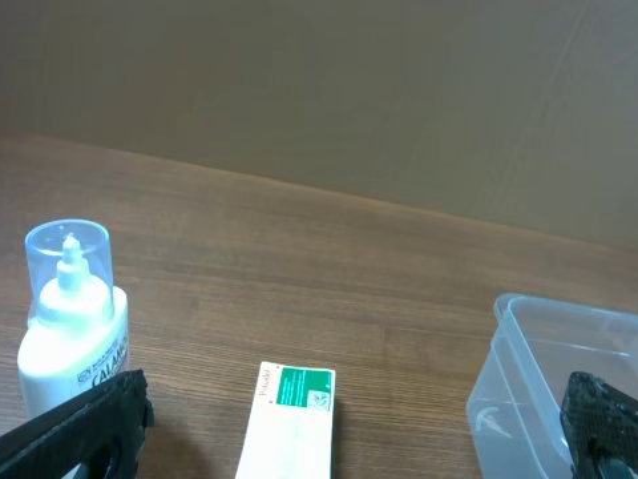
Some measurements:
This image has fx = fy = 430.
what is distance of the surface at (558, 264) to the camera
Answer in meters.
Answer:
0.557 m
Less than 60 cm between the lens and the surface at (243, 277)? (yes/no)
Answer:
yes
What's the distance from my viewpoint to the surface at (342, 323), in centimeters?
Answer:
37.9 cm
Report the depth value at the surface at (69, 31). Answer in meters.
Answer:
0.517 m
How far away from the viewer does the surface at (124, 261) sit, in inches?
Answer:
15.8 in
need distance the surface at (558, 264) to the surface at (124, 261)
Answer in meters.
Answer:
0.523 m
